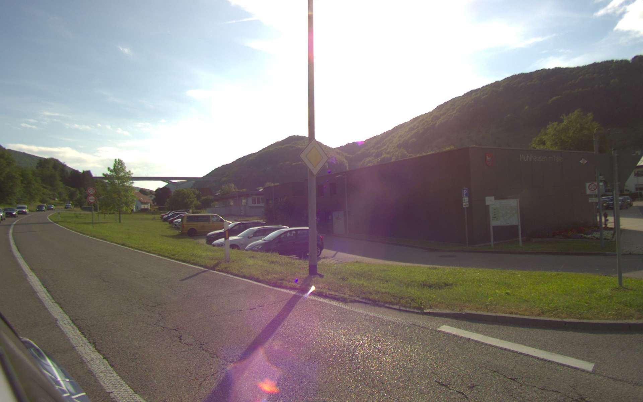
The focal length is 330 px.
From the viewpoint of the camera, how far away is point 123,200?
4344 cm

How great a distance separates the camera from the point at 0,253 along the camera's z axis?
11.3 m

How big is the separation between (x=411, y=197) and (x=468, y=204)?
6652 millimetres

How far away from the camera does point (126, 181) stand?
4221cm

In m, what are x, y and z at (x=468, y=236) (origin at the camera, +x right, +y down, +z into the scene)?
(8.96, 2.11, 19.68)

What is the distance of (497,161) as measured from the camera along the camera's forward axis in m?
20.7

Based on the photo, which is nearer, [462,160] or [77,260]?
[77,260]

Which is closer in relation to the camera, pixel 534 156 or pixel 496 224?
pixel 496 224

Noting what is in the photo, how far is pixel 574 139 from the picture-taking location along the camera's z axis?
4825 cm

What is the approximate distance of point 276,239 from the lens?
620 inches

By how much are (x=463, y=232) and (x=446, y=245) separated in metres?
1.24

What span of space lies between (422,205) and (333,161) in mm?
17204

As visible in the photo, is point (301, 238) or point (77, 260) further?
point (301, 238)

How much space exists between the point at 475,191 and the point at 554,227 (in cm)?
473

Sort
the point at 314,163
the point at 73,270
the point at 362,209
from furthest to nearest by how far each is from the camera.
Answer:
the point at 362,209 > the point at 73,270 > the point at 314,163

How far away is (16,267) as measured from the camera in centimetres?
841

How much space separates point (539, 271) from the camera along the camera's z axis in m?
9.78

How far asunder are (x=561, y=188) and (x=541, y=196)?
9.05 ft

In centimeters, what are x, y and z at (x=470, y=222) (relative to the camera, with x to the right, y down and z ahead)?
(901, 131, 1950)

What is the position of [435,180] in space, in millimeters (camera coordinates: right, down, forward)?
(7704, -1232, 21655)

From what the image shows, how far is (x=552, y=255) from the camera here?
1381 cm

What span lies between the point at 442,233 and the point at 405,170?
5.24 m

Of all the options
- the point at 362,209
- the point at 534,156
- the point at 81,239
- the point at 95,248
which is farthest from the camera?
the point at 362,209
